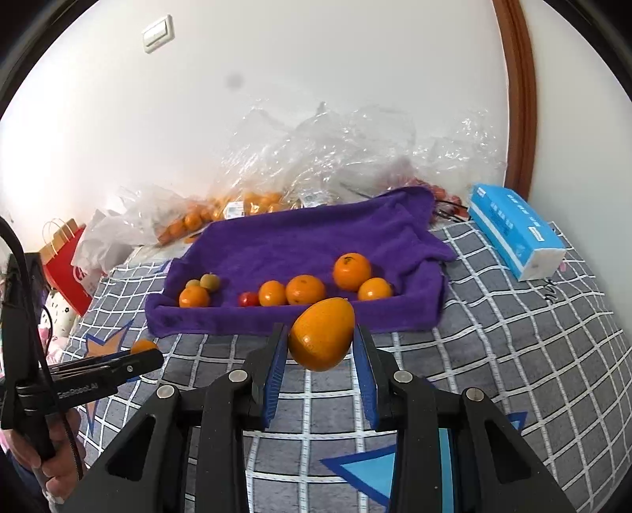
Next: depth of point column 163, row 190 minus depth of point column 200, row 416.
=> 34.1 cm.
Point column 133, row 322 and point column 187, row 155: which of them is farther from the lens?
=> Point column 187, row 155.
Looking at this photo, is point column 303, row 380 or point column 387, row 146 farther from where the picture was taken?
=> Point column 387, row 146.
Please report the distance between the lens and point column 284, row 167.
=> 42.9 cm.
How far apart are point column 303, row 380 and point column 284, row 167 in real space, point to point?
=> 37.3 cm.
